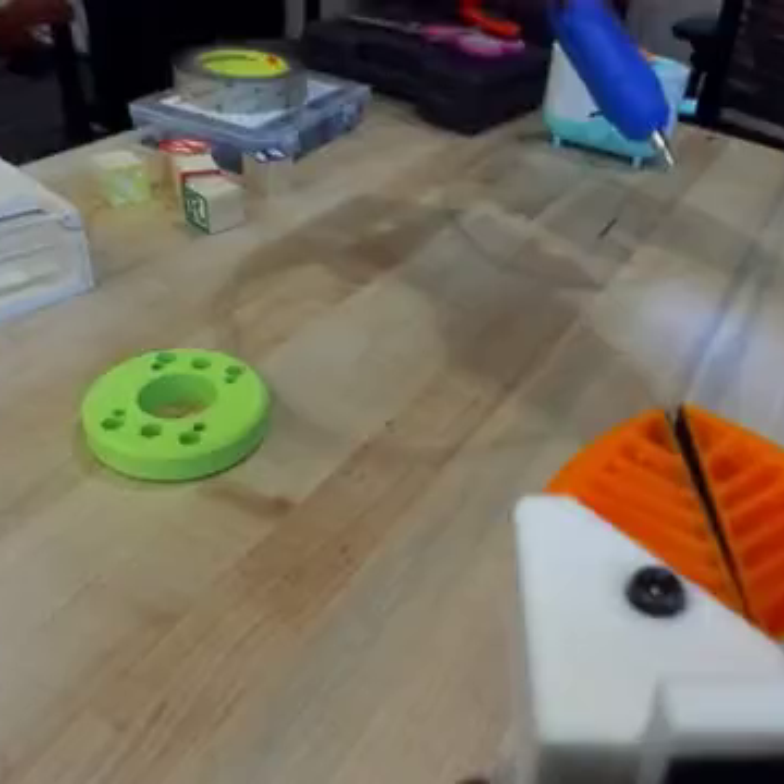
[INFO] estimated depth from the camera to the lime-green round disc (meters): 0.416
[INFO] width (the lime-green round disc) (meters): 0.087
